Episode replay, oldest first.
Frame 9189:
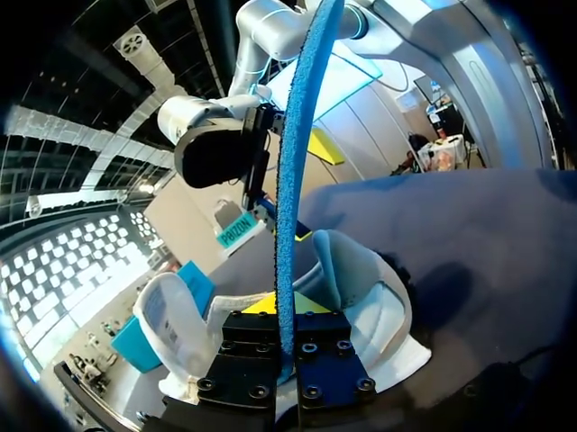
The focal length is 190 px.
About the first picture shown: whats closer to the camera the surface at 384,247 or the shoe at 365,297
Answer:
the shoe at 365,297
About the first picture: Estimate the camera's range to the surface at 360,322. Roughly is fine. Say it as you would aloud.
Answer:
nine centimetres
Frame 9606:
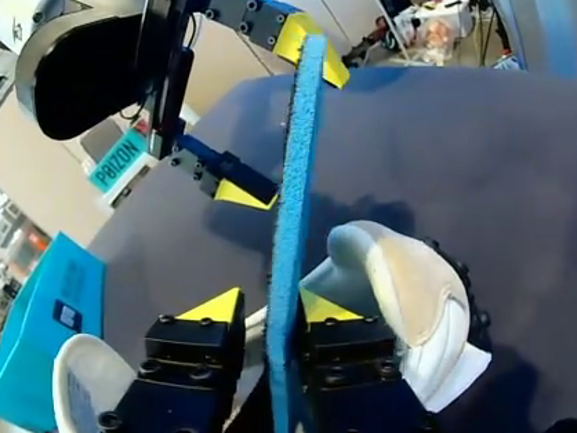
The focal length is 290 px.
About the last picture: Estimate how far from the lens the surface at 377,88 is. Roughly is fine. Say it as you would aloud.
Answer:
thirty-seven centimetres
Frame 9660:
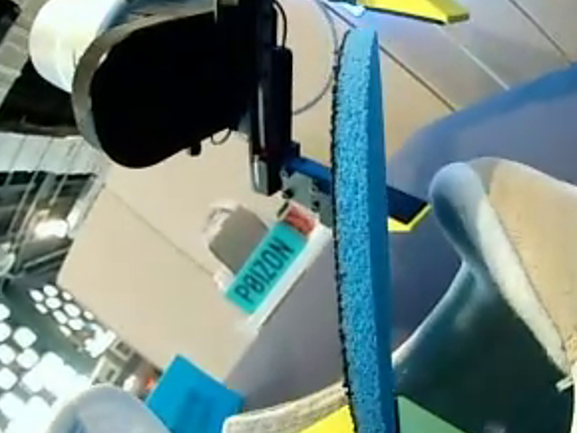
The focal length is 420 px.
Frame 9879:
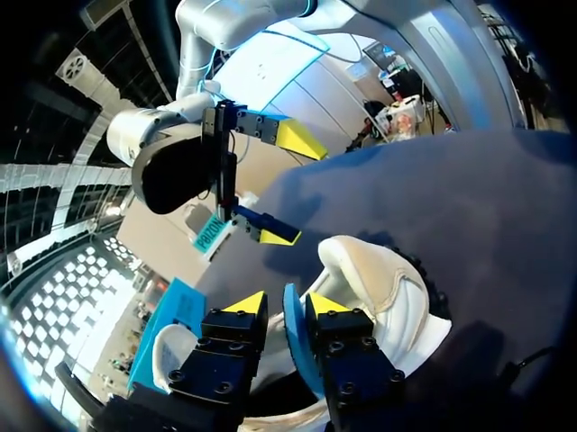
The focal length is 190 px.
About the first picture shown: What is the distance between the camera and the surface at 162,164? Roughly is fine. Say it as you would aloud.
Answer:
five hundred seven centimetres
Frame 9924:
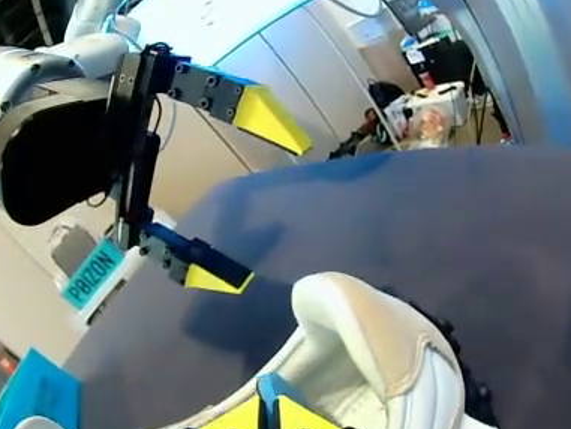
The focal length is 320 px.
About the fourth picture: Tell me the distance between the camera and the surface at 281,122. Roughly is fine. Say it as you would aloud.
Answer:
twelve centimetres
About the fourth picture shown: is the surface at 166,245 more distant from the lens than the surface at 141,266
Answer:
no
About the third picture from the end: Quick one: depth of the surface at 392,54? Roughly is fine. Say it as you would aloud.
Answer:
two hundred one centimetres
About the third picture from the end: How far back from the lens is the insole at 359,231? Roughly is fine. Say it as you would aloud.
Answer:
eight centimetres
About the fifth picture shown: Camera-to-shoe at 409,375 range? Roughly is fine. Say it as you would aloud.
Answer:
eight centimetres
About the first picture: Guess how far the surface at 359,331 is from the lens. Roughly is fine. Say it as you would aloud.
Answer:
nine centimetres
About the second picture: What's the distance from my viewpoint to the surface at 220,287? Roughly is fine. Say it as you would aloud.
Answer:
thirty-one centimetres
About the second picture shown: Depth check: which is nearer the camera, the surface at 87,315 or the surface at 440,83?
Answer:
the surface at 440,83
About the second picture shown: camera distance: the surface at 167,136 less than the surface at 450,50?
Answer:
yes
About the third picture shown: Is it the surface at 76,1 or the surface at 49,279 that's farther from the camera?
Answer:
the surface at 49,279
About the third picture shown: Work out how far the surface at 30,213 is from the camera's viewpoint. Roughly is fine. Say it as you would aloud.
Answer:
five hundred forty-seven centimetres
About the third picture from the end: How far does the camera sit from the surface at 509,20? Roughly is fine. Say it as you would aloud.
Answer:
one hundred ninety-seven centimetres
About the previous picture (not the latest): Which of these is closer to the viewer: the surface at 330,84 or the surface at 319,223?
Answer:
the surface at 319,223
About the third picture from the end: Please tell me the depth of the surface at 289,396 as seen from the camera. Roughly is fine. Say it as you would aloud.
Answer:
forty-eight centimetres
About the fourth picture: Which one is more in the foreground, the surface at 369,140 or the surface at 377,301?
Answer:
the surface at 377,301
